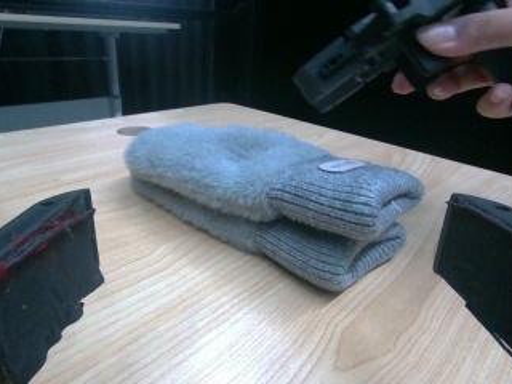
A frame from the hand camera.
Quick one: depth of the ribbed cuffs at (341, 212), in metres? That's 0.173 metres.
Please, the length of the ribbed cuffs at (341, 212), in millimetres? Approximately 82 millimetres.
